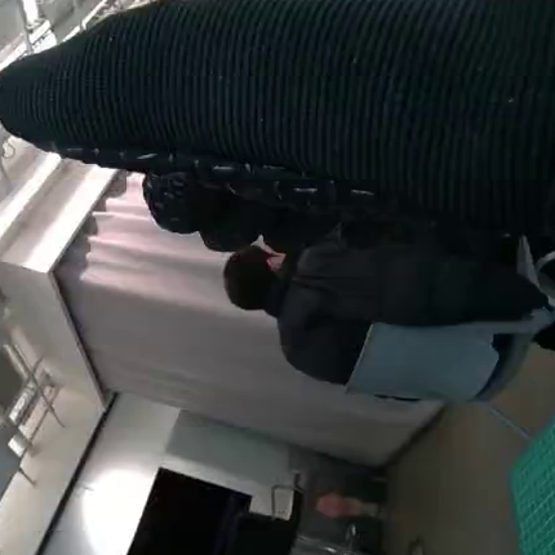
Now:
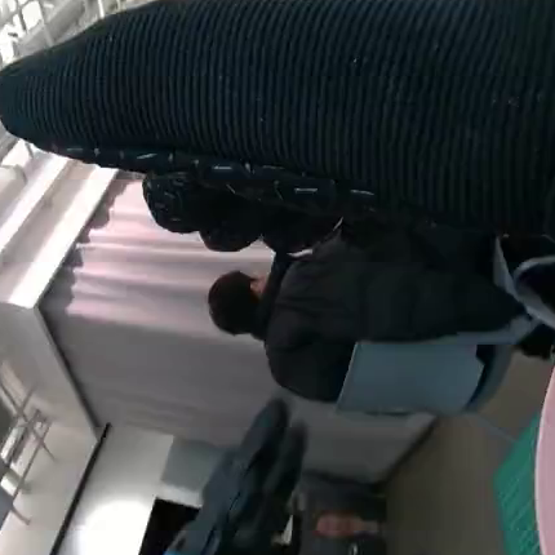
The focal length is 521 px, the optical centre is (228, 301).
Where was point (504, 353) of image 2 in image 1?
[521, 343]
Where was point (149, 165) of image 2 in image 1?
on the gripper
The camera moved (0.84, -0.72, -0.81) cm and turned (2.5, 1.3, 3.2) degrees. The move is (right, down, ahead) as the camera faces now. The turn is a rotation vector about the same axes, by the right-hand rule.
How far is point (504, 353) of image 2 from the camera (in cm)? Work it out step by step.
Same point in image 1: (521, 343)
Lens distortion: small
With the camera's turn undone = (521, 343) rotated by (-2.5, -1.3, -3.2) degrees = (509, 349)
Parallax in x = 509 - 504 = 5 px, too small to triangulate
Estimated depth ≈ 114.9 cm
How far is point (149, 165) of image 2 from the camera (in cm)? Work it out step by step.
Same point in image 1: it moves with the camera, so can't triangulate
Estimated depth ≈ 7.2 cm
